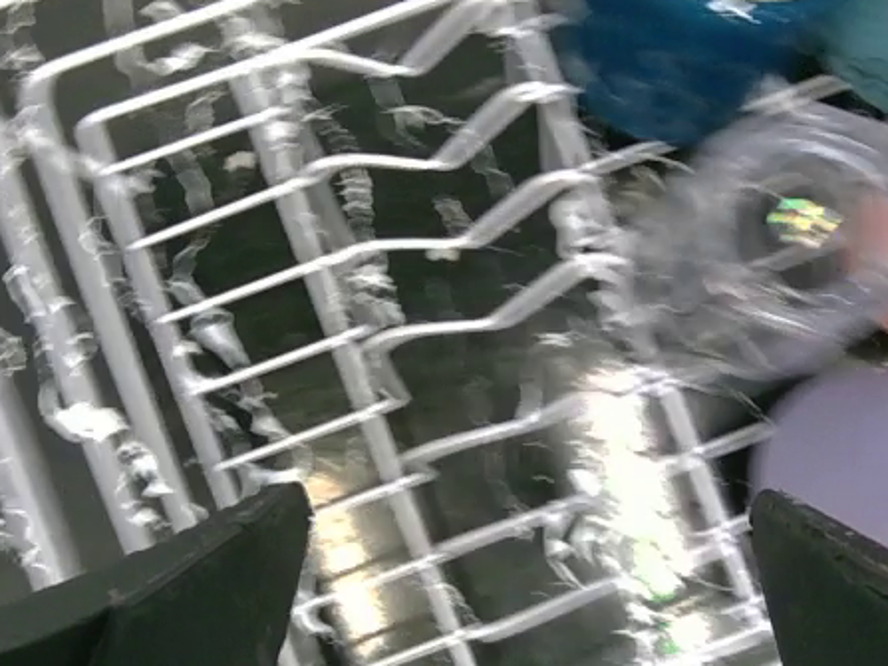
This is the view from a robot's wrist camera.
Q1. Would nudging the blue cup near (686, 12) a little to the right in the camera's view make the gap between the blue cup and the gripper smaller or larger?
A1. Larger

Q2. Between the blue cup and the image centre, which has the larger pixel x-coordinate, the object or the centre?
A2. The object

